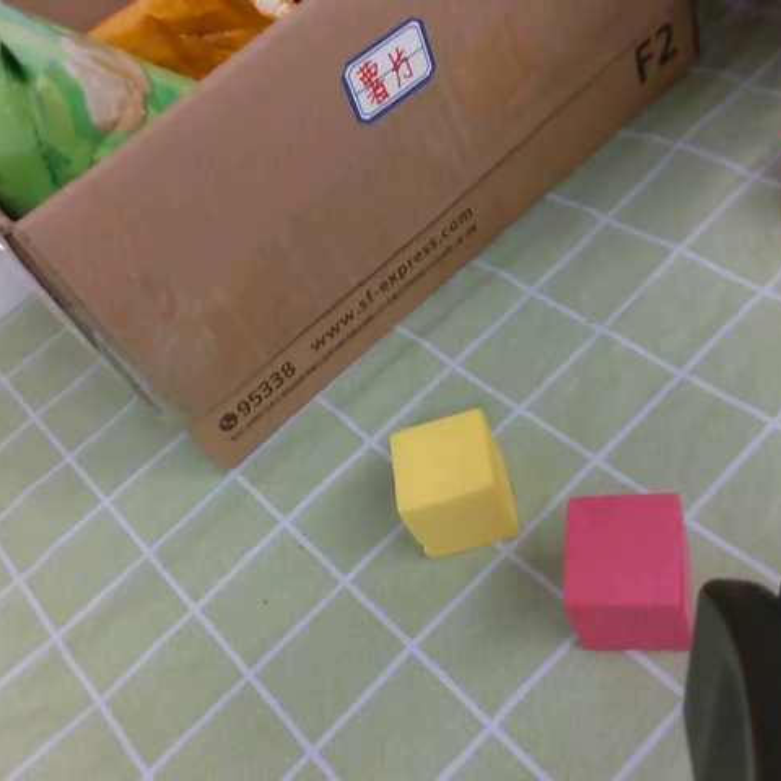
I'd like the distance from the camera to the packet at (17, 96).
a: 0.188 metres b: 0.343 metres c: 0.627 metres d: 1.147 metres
b
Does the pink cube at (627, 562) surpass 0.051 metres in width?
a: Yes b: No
b
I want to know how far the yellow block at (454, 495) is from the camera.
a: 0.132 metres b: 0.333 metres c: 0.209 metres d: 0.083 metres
b
